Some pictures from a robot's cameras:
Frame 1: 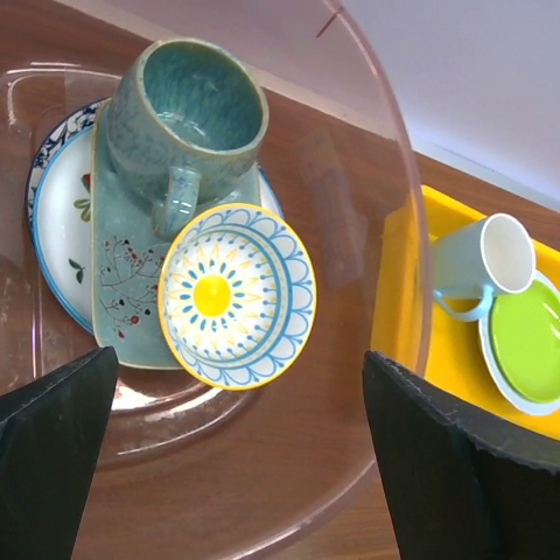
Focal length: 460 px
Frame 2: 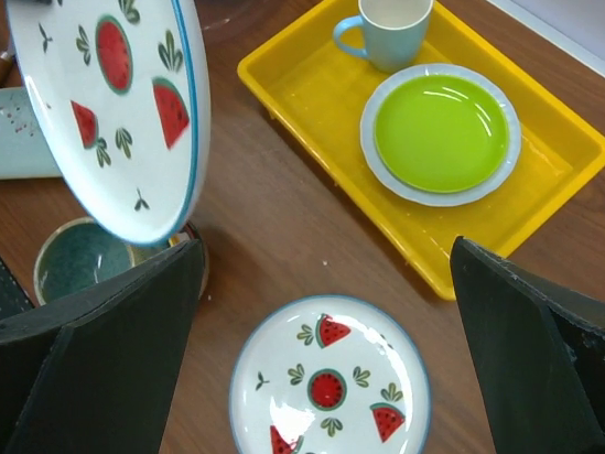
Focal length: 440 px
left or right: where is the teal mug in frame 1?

left

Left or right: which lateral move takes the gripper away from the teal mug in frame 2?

right

